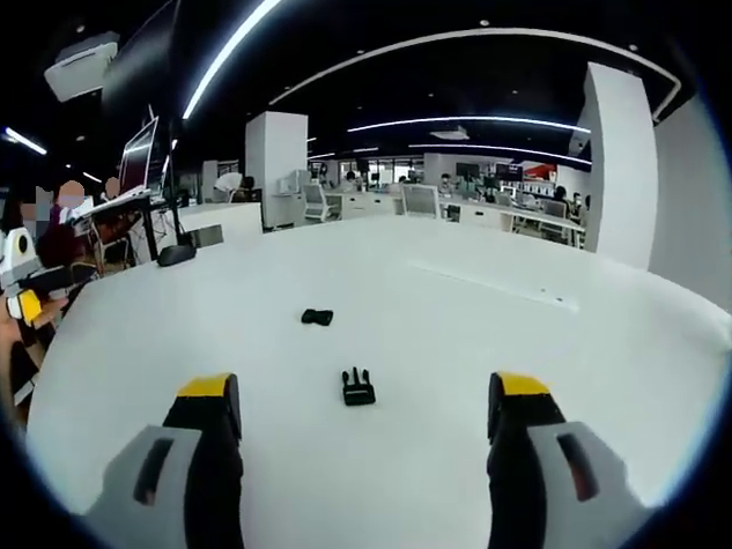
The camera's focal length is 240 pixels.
Of the mouse @ (176, 257) and pixel (256, 154), the camera is closer to the mouse @ (176, 257).
The distance from the camera to pixel (271, 143) is 4.46 meters.
The distance of the mouse @ (176, 257) from pixel (287, 84) is about 4.35 meters.
Pixel (278, 400) has a depth from the camera of 0.14 meters.
Pixel (537, 340) lies at a distance from pixel (502, 111) of about 4.91 meters.
Pixel (502, 111) is more remote from the camera than pixel (537, 340) by 3.02 meters.
The camera is separated from pixel (254, 149) by 4.53 meters.
